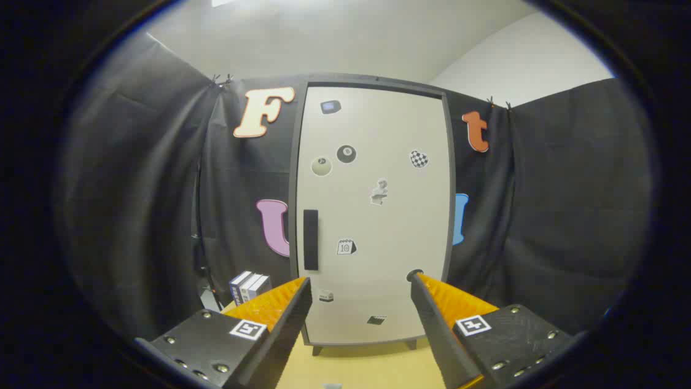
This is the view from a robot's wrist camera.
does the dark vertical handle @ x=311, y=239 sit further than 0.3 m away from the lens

Yes.

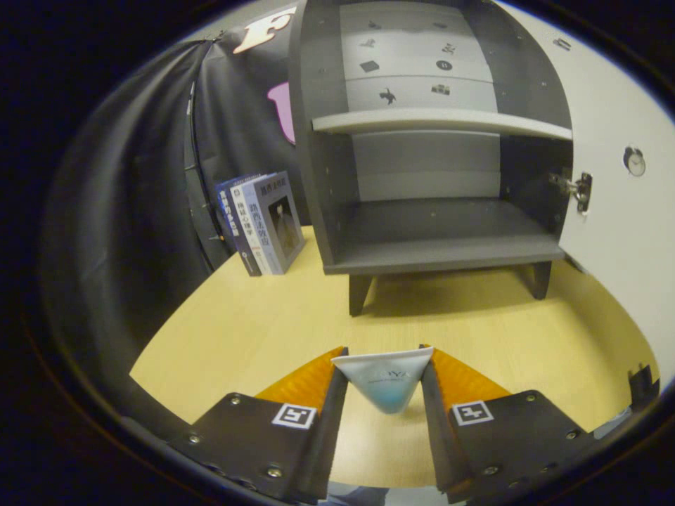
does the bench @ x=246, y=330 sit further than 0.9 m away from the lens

No.

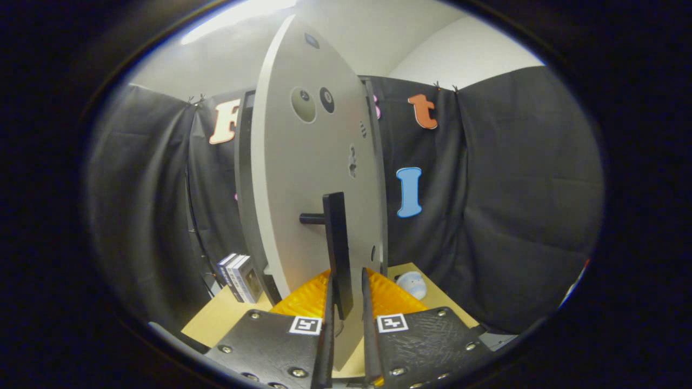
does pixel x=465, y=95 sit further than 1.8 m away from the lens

No.

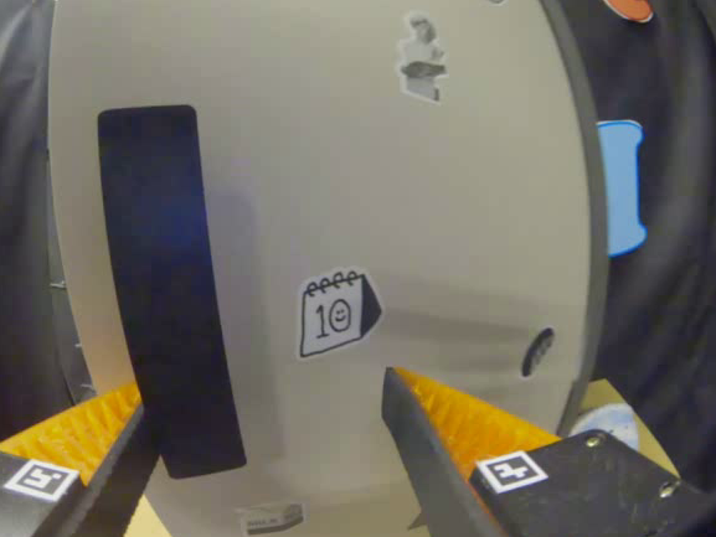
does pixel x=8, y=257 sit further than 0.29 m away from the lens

Yes.

